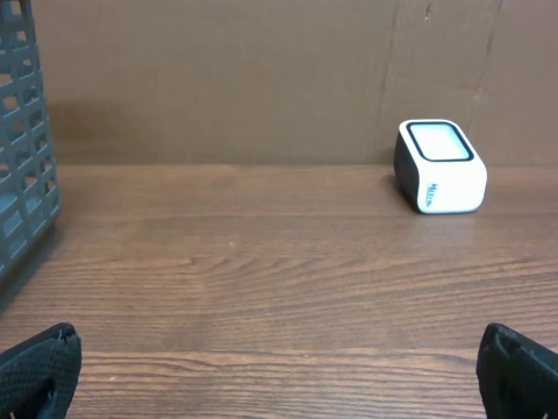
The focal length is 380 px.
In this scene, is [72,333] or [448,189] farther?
[448,189]

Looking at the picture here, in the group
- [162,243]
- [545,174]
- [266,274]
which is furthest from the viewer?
[545,174]

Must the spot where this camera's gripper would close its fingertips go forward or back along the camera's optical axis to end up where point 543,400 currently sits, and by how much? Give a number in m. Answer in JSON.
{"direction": "back", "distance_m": 0.029}

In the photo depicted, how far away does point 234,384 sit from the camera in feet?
0.88

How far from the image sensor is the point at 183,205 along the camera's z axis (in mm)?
492

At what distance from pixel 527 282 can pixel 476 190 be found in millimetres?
134

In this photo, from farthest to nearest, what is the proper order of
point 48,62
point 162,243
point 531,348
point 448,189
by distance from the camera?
point 48,62
point 448,189
point 162,243
point 531,348

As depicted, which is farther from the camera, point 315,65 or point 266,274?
point 315,65

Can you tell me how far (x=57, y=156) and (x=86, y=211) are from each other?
19.0cm

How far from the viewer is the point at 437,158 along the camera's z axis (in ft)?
1.53

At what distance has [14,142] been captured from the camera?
307mm

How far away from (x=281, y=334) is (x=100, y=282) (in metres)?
0.18

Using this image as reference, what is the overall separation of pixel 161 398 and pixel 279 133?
0.42 m

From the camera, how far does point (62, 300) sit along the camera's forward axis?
339 millimetres

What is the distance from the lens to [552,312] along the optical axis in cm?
33.4

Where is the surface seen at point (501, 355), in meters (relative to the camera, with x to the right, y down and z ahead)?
(0.046, 0.030, 0.078)

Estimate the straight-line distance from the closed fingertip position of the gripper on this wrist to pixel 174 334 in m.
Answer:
0.24

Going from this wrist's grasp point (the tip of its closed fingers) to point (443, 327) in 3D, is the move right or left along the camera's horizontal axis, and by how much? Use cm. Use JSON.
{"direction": "right", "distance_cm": 14.1}

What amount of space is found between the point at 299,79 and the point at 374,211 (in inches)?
8.74

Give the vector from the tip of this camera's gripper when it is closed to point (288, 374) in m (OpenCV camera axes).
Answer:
(0.010, 0.087, 0.182)

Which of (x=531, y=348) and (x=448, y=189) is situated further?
(x=448, y=189)

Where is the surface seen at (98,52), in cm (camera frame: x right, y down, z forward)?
(-25.6, -22.2, 52.8)

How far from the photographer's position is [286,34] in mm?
520

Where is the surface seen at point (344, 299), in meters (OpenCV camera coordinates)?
(0.060, 0.082, 0.345)

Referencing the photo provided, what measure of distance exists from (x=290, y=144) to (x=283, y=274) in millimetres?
278

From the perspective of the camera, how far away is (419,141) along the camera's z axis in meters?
0.49

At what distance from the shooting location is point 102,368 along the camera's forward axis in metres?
0.28
